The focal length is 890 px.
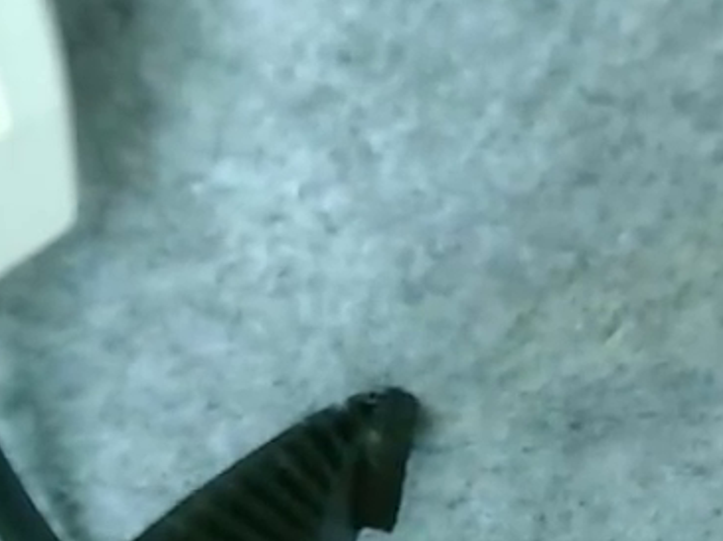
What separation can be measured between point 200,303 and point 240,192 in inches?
0.55

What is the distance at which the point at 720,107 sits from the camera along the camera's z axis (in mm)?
88

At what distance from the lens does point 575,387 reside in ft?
0.37

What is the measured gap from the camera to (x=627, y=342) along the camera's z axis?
0.354 feet

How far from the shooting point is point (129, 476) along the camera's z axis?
10.9cm

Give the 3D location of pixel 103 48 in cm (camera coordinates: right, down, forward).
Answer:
(-2.1, -1.8, 7.6)

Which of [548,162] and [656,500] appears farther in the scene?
[656,500]

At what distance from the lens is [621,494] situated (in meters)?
0.13

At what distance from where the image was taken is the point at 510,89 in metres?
0.08

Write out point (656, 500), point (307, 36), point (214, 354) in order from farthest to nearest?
point (656, 500) → point (214, 354) → point (307, 36)

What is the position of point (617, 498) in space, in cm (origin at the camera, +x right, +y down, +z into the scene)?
(3.7, 3.3, 12.8)

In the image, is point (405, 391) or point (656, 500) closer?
point (405, 391)

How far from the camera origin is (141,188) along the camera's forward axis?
85 mm

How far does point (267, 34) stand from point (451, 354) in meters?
0.04

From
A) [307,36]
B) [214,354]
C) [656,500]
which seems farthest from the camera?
[656,500]

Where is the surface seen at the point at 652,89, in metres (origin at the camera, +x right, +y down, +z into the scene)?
(0.029, -0.018, 0.086)

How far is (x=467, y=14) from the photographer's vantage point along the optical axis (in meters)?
0.08

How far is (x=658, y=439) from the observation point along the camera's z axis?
0.398ft

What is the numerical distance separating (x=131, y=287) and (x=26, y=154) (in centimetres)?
2.8

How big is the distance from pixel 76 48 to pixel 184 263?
2.4 centimetres

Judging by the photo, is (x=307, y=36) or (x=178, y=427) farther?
(x=178, y=427)

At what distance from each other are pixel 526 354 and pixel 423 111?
3.7 centimetres
